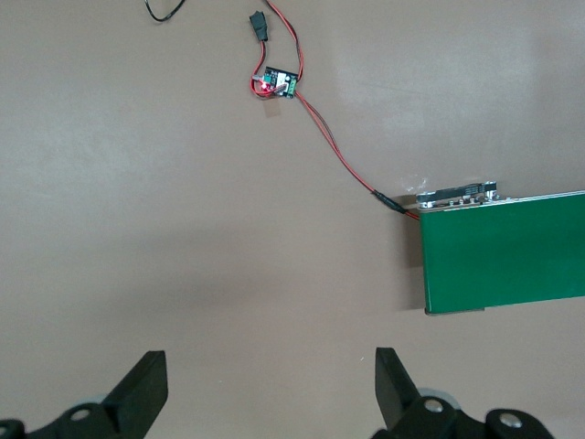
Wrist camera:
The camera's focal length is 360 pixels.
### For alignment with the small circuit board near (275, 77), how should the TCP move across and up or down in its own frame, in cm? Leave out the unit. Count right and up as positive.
[-2, 24]

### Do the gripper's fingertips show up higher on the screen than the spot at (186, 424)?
yes

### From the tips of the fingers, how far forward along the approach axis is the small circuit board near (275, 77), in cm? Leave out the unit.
38

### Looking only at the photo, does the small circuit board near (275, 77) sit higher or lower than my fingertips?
higher

